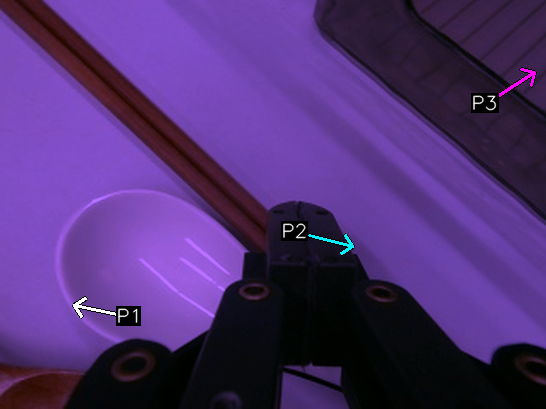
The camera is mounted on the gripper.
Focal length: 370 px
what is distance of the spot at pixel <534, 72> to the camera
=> roughly 0.147 metres
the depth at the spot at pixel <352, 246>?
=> roughly 0.121 metres
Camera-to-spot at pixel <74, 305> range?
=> roughly 0.106 metres
